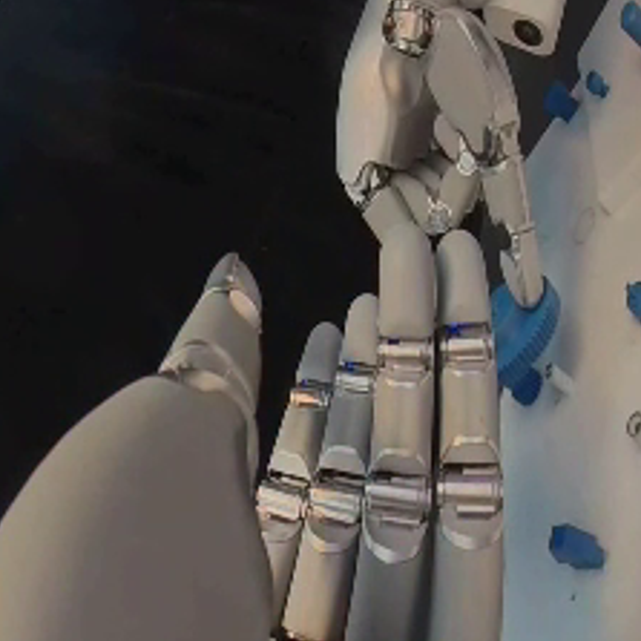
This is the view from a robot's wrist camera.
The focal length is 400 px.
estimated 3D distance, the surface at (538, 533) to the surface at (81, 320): 24.4 in
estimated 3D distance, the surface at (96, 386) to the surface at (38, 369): 4.4 in
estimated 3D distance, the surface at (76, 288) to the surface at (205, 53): 19.4 in
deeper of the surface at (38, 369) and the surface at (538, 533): The surface at (38, 369)
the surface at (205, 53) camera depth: 29.7 in
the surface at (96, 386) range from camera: 20.2 in
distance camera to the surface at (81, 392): 20.0 in
